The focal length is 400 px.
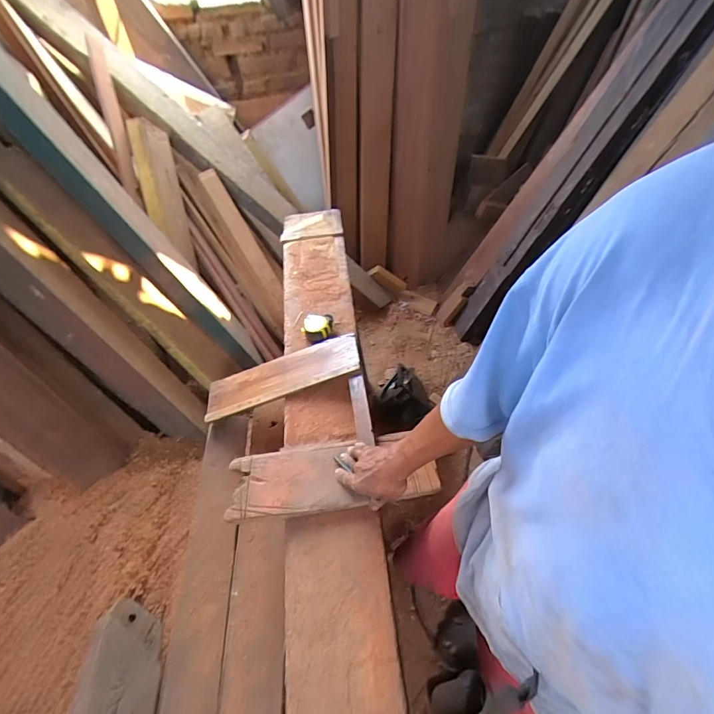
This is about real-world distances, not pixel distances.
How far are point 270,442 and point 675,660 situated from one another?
862mm

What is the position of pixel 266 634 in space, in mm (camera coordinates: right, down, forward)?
(-173, 534, 767)

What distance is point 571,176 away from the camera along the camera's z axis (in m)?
1.236

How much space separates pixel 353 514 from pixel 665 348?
0.638 m

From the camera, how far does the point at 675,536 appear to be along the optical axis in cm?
20.7

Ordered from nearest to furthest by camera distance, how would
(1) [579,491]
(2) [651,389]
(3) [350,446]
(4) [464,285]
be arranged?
1. (2) [651,389]
2. (1) [579,491]
3. (3) [350,446]
4. (4) [464,285]

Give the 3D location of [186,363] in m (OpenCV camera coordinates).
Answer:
(-0.491, 0.019, 1.173)

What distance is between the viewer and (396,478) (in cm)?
63.1

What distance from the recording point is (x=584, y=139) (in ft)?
3.931

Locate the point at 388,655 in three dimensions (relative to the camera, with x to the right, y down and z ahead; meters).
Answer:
(0.050, 0.466, 0.617)

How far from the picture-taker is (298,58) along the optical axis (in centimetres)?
152.9

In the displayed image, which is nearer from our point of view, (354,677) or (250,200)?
(354,677)

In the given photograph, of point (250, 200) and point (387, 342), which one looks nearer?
point (250, 200)

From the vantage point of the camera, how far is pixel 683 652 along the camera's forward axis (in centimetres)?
21.7

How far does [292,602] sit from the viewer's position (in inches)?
26.34

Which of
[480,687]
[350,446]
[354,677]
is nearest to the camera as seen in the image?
[354,677]

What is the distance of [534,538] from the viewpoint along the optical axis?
34.4 centimetres

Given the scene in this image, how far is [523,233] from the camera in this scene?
1.396m

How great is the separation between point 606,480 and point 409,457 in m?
0.363

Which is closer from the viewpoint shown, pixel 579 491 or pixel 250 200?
pixel 579 491

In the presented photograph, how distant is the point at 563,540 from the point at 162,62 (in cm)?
174.0

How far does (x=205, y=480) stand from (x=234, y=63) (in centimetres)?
147.8

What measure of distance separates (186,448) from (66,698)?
0.538 meters
